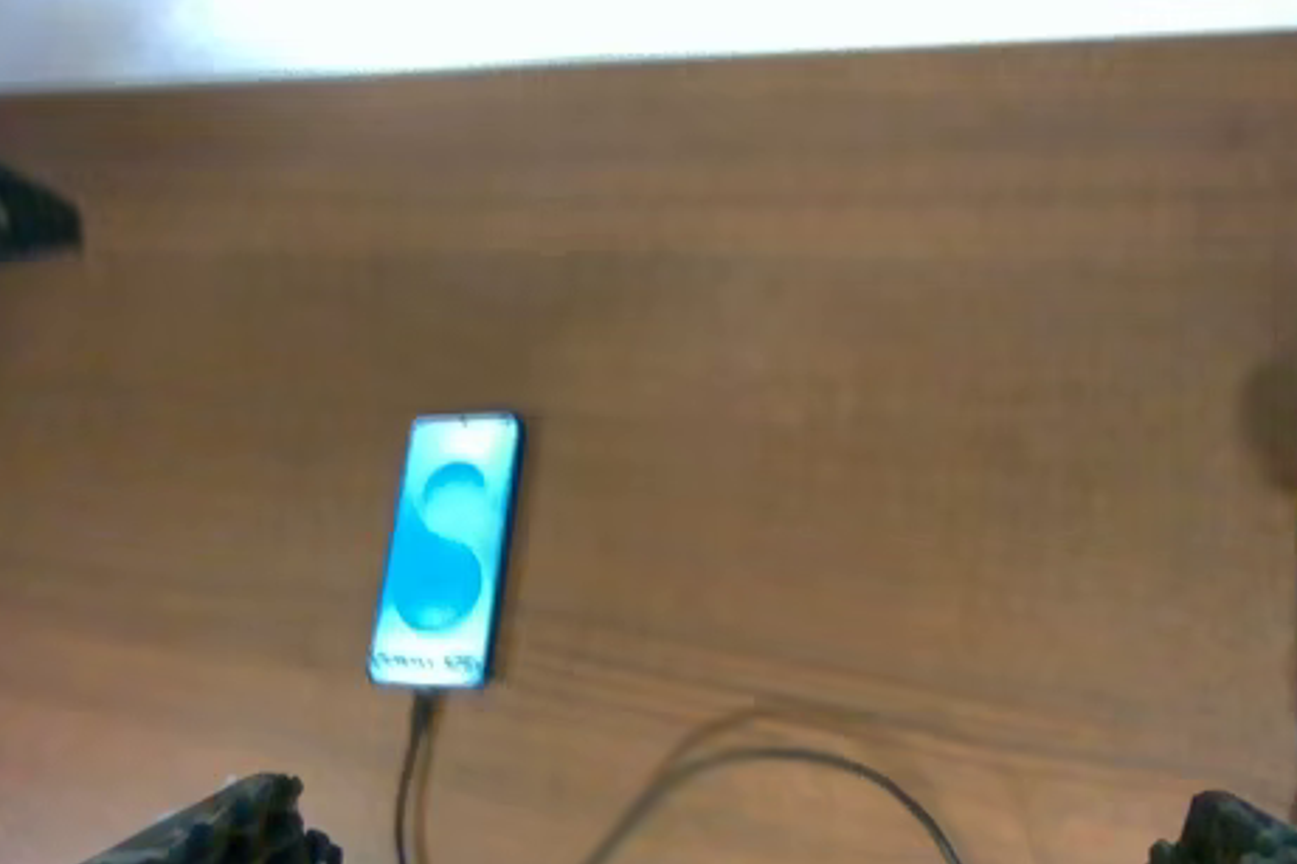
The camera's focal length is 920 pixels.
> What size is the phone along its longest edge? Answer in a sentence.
Along its longest axis, the phone measures 158 mm.
